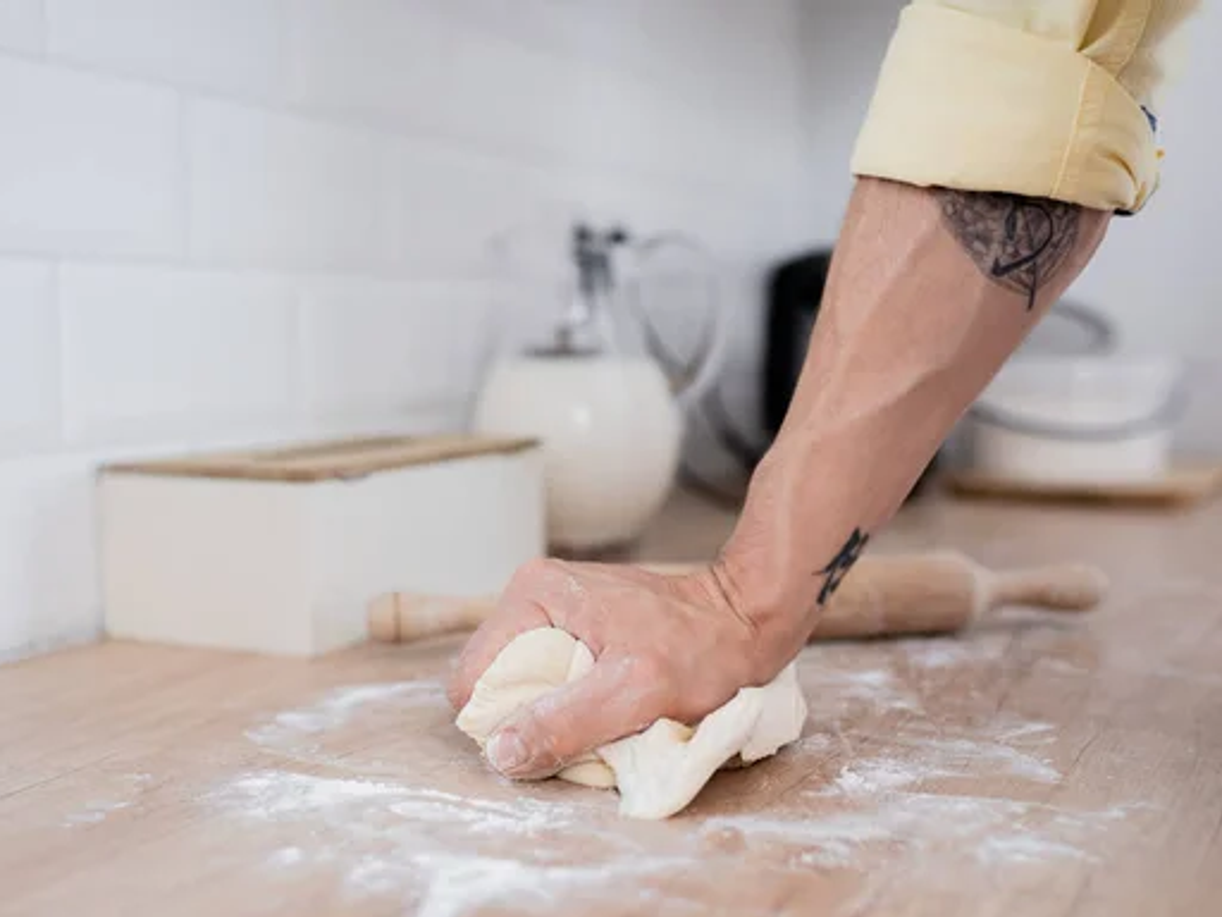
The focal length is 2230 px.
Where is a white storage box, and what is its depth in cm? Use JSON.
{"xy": [309, 536], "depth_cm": 125.6}
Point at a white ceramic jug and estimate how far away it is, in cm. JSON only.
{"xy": [595, 414], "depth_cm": 150.7}
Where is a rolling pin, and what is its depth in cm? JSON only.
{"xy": [841, 617], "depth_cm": 128.9}
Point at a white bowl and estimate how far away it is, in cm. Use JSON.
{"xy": [1077, 419], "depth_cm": 201.1}
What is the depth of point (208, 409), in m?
1.378
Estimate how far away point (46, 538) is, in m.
1.275
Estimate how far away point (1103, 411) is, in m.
1.999
